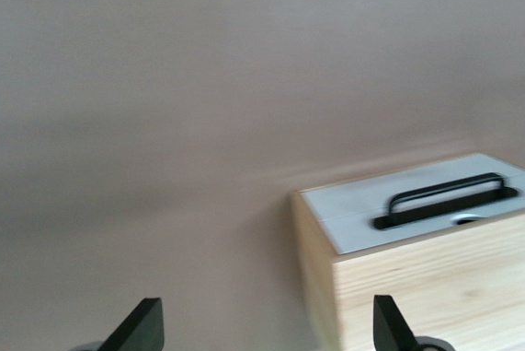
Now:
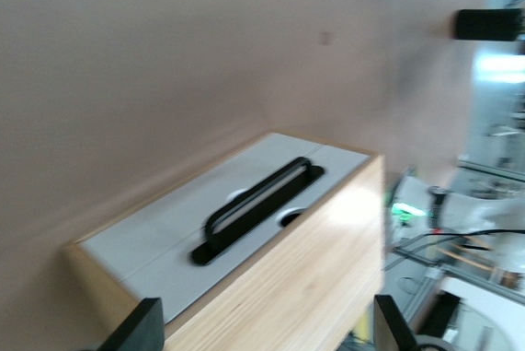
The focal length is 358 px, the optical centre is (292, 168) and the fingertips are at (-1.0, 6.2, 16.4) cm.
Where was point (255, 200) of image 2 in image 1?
[437, 196]
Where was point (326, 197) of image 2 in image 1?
[510, 215]
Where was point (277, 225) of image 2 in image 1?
[451, 222]
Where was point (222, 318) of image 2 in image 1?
[381, 272]
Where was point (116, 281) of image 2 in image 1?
[316, 220]
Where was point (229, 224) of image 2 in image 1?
[409, 208]
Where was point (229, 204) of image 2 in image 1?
[412, 191]
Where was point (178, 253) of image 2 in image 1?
[364, 217]
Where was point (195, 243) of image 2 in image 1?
[378, 214]
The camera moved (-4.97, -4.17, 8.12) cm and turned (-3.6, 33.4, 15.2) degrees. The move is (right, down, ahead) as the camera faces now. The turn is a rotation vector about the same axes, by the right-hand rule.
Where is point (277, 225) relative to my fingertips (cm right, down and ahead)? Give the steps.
In image 1: (451, 222)
Lens distortion: small
Without the rotation = (451, 222) rotated by (3.6, -33.4, -15.2) degrees = (239, 182)
Parallax in y = 182 − 225 = -43 px
Pixels from centre = 182 − 168 = 14 px
Depth = (focal length × move down − pixels from centre × move ahead) ÷ parallax = (358 × (-4.17) − 14 × 8.12) ÷ (-43) = (-1492.86 − 113.68) ÷ (-43) = -1606.54 ÷ (-43) = 37.4 cm
Right of the camera = (x − centre x) × depth ÷ focal length = (277 − 292) × 37.4 ÷ 358 = -1.6 cm
Down from the camera = (y − centre y) × depth ÷ focal length = (225 − 168) × 37.4 ÷ 358 = 6.0 cm
Offset = (right, down, depth) − fingertips = (-1.6, 6.0, 37.4) − (-1.0, 6.2, 16.4) = (-0.6, -0.2, 21.0) cm
Is that point where the fingertips would close? no
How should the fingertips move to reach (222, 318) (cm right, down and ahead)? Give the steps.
In image 1: (381, 272)
Lens distortion: small
Without the rotation = (381, 272) rotated by (3.6, -33.4, -15.2) degrees = (190, 250)
Parallax in y = 250 − 318 = -68 px
Pixels from centre = 250 − 168 = 82 px
Depth = (focal length × move down − pixels from centre × move ahead) ÷ parallax = (358 × (-4.17) − 82 × 8.12) ÷ (-68) = (-1492.86 − 665.84) ÷ (-68) = -2158.7 ÷ (-68) = 31.7 cm
Right of the camera = (x − centre x) × depth ÷ focal length = (222 − 292) × 31.7 ÷ 358 = -6.2 cm
Down from the camera = (y − centre y) × depth ÷ focal length = (318 − 168) × 31.7 ÷ 358 = 13.3 cm
Offset = (right, down, depth) − fingertips = (-6.2, 13.3, 31.7) − (-1.0, 6.2, 16.4) = (-5.2, 7.1, 15.3) cm
Is that point where the fingertips would close? no
